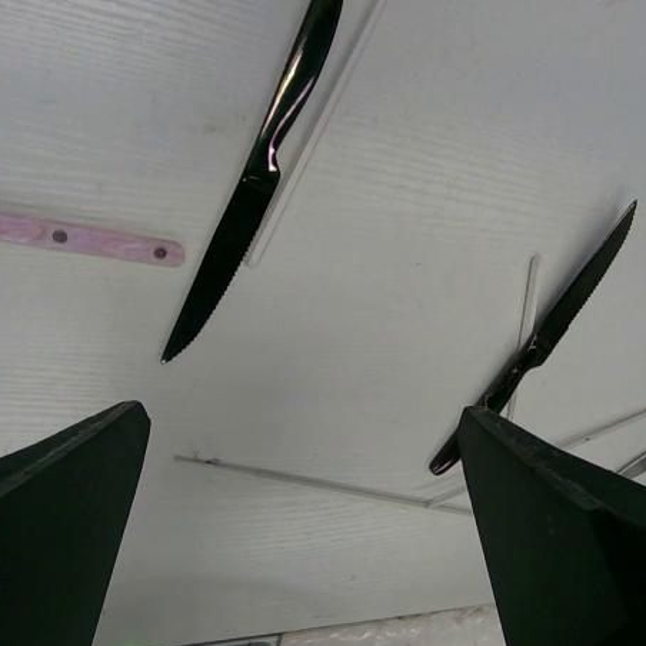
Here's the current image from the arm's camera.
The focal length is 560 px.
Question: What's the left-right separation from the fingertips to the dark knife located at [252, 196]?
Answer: 3 centimetres to the left

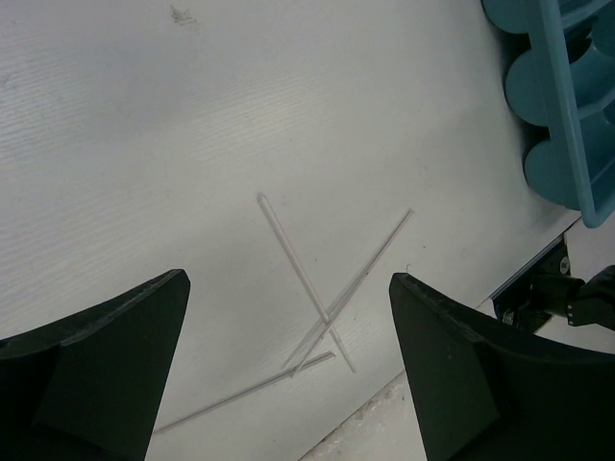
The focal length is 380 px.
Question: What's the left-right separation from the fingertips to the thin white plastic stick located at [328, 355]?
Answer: 3 centimetres to the right

